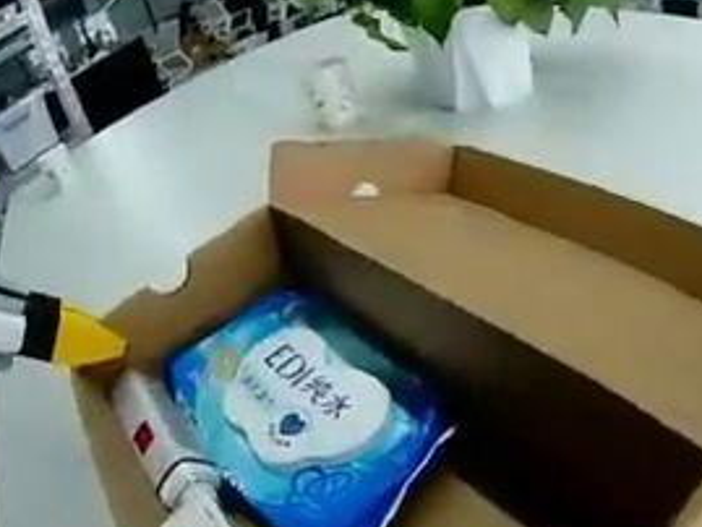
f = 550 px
how far the spot at (220, 191) from the spot at (460, 191)
I need it in meters. Format: JSON

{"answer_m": 0.351}

how far the spot at (76, 270) from the spot at (32, 160)
I need it in meters. Format: JSON

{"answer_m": 1.671}

how far the spot at (173, 382) from the spot at (397, 246)
I need it in meters. Format: JSON

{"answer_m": 0.156}

In this picture, how far from the camera is the spot at (397, 246)? I need it in meters. Format: JSON

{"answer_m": 0.288}

Work out how far the spot at (32, 160) is from the camera's viewpoint. I need it in meters. Format: JSON

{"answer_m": 1.939}

Camera-wise, the spot at (173, 382) or the spot at (460, 191), which is closer? Format: JSON

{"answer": "spot at (173, 382)"}

Who's farther from the camera here, the spot at (32, 142) or the spot at (220, 191)? Format: JSON

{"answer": "spot at (32, 142)"}

